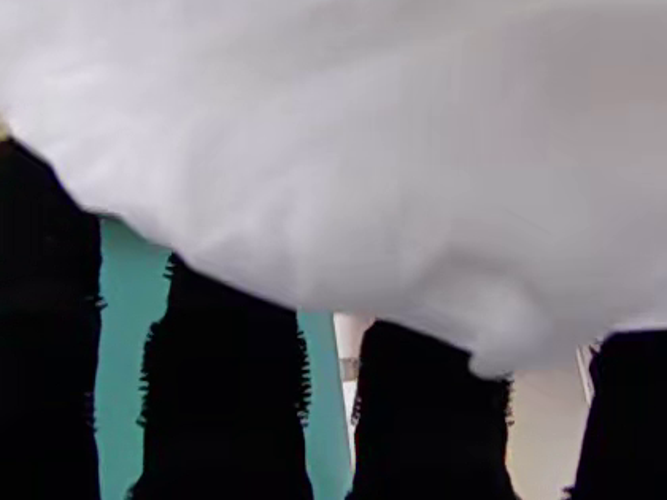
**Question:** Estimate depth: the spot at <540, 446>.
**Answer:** Roughly 83.7 centimeters.

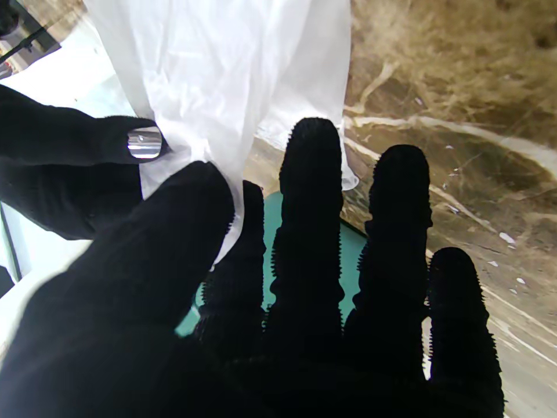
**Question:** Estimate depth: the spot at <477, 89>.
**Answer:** Roughly 8.6 centimeters.

